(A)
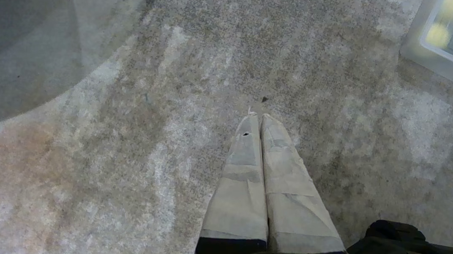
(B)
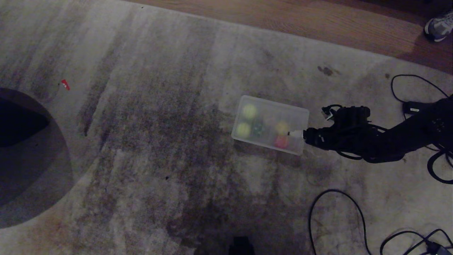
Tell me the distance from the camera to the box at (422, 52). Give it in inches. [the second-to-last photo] 21.3 inches
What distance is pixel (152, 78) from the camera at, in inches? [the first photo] 23.1 inches
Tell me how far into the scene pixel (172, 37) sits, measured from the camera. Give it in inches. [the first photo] 23.3 inches
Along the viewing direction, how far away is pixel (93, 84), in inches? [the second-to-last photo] 23.0 inches
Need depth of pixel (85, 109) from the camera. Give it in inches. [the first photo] 22.8 inches
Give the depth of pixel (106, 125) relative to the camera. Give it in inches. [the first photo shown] 22.7 inches
